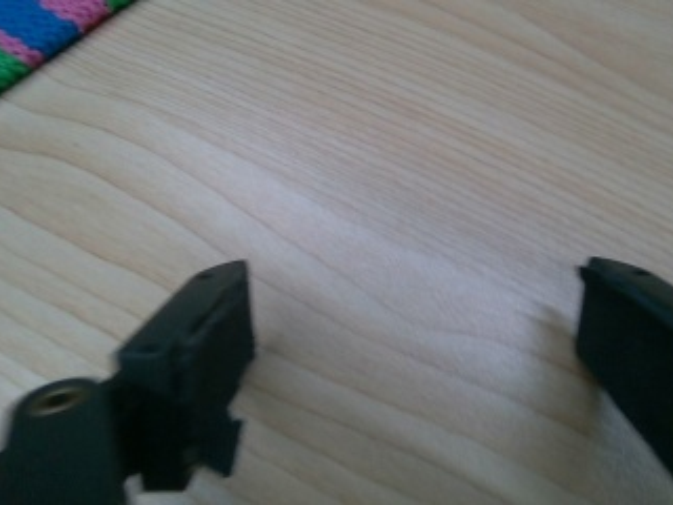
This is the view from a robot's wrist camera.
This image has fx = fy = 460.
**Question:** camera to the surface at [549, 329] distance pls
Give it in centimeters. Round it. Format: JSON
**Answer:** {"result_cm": 10}

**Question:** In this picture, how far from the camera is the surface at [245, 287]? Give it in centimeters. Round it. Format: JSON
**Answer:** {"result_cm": 9}

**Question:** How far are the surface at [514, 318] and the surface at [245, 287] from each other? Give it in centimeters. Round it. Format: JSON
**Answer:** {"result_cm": 6}

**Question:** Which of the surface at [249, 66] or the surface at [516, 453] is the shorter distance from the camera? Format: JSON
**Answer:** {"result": "surface at [516, 453]"}

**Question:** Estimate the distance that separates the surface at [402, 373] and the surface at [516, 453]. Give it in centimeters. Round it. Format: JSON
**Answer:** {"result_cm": 3}

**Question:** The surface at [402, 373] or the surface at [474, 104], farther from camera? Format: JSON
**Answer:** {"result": "surface at [474, 104]"}

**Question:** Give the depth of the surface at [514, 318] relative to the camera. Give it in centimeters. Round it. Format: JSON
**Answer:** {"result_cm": 10}

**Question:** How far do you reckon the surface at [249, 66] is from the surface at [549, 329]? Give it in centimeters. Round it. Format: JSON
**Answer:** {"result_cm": 12}

